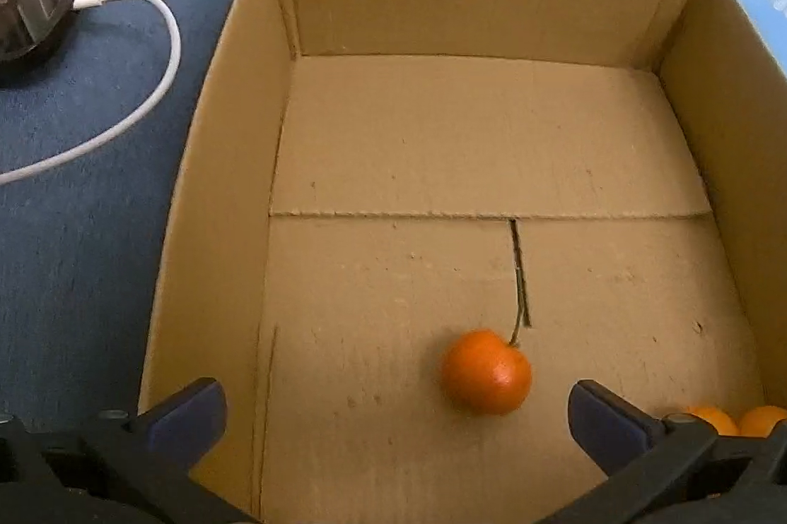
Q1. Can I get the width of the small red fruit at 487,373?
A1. About 4.1 cm across.

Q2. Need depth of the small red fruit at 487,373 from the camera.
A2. Roughly 22.5 cm from the viewpoint.

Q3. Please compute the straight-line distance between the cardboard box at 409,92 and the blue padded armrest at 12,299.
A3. Straight line: 26.0 cm.

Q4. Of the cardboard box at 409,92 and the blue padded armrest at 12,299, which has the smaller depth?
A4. The blue padded armrest.

